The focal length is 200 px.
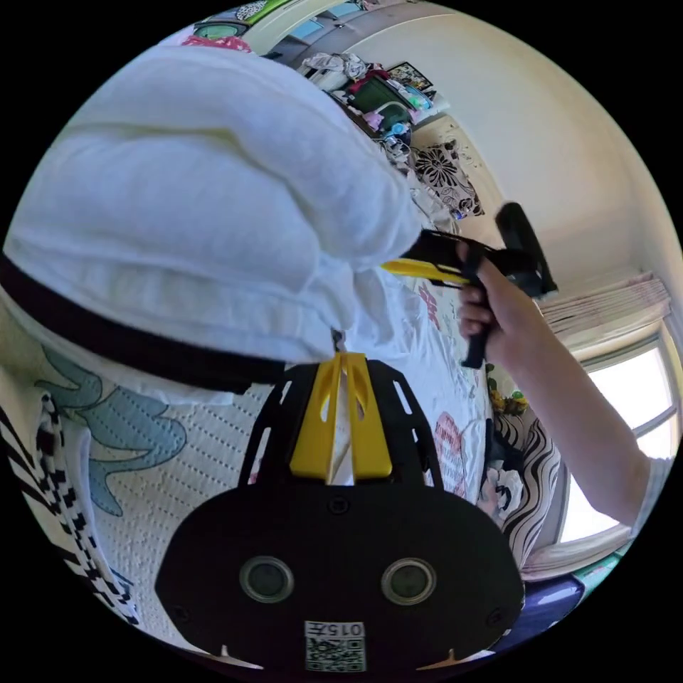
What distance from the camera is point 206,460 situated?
12.1cm

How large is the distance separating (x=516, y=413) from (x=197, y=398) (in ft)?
5.76

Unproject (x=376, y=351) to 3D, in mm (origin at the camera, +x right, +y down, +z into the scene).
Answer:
(46, 3, 291)

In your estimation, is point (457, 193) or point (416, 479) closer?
point (416, 479)

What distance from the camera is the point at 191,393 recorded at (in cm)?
11.8

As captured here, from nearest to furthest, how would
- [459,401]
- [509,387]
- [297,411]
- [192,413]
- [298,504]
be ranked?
[298,504], [297,411], [192,413], [459,401], [509,387]

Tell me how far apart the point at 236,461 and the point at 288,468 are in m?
0.12

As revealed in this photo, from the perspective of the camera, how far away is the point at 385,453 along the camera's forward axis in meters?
0.07

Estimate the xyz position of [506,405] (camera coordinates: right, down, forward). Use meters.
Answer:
(1.192, 0.419, 1.159)

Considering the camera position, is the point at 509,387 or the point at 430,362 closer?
the point at 430,362

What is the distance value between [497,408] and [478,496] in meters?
0.75

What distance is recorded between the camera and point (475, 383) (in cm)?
73.6

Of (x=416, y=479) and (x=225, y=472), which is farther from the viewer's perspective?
(x=225, y=472)

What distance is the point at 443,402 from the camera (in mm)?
444

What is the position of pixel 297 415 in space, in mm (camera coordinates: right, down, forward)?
(-20, 28, 79)

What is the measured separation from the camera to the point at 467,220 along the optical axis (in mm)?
1384

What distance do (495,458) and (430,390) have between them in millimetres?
832

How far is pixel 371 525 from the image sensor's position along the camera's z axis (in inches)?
1.59

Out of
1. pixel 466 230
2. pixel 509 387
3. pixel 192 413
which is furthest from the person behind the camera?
pixel 466 230

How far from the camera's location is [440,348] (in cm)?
49.9

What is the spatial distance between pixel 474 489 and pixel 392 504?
90.6 centimetres

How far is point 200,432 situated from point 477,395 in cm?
94.0

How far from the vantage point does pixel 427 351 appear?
43.4cm
